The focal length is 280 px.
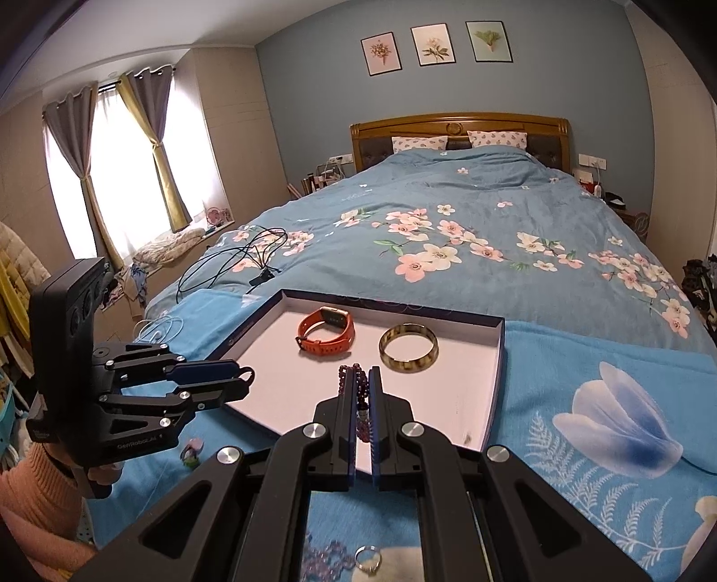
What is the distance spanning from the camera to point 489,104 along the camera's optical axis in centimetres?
147.4

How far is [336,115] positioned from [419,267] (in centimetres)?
233.2

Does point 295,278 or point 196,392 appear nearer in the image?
point 196,392

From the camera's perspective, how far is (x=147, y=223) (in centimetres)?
185.4

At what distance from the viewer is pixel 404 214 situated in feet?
2.577

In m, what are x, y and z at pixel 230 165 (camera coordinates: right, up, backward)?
(-1.205, 1.346, -2.108)

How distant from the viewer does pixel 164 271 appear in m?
1.770

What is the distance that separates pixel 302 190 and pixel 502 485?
10.216 feet

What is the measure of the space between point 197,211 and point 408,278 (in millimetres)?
2620

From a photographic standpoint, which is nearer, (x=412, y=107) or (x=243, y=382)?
(x=243, y=382)

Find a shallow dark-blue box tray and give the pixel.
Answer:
[493, 358]

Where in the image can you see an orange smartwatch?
(326, 336)

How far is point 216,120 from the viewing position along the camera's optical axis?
1.810 metres

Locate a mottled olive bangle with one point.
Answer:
(408, 348)

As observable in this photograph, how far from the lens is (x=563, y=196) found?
0.923 metres

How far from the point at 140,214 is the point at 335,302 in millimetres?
2535

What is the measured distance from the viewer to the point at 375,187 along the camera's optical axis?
4.250 ft

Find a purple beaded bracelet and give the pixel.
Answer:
(362, 394)

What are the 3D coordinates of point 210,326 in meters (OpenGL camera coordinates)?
(-0.241, -0.026, -0.399)

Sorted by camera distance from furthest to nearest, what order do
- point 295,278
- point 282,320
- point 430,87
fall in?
point 430,87, point 295,278, point 282,320

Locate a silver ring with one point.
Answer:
[368,559]

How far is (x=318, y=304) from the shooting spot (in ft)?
1.201
